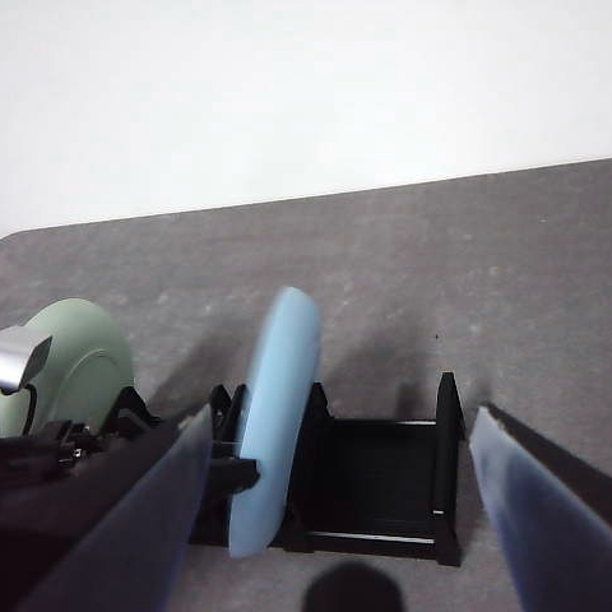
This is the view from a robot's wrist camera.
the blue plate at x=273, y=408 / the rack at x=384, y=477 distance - 17.7 cm
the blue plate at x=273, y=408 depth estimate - 34.5 cm
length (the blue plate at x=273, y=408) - 17.9 cm
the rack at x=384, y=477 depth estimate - 48.2 cm
